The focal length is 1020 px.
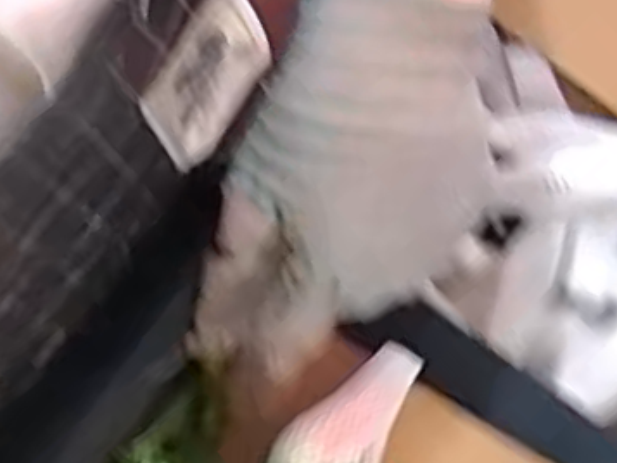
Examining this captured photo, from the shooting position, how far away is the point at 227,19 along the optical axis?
0.272 metres

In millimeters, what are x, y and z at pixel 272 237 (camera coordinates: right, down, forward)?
(-10, 2, 313)

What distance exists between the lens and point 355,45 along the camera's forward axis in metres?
0.295

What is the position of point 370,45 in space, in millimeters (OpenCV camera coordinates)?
(19, -55, 295)

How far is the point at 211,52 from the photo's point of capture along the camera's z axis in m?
0.275

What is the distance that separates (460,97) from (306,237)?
63 mm

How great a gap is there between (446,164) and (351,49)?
46 millimetres

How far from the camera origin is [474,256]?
1.550ft

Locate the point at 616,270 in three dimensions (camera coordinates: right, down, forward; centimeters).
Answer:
(15.2, 1.9, 49.1)

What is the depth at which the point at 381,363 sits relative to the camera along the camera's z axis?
0.349 metres

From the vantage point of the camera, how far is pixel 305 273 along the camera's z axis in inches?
12.02

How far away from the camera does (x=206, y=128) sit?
11.36 inches

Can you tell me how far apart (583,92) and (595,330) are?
0.390ft

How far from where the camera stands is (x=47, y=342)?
0.285m

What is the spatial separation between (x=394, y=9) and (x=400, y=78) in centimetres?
2.0

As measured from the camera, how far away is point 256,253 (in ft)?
1.036
